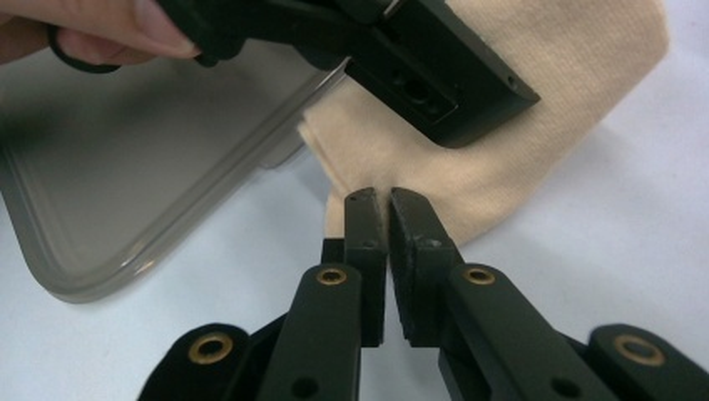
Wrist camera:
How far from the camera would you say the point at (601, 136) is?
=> ~111 mm
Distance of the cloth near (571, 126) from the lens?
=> ~91 mm
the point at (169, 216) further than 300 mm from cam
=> No
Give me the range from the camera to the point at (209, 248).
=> ~133 mm
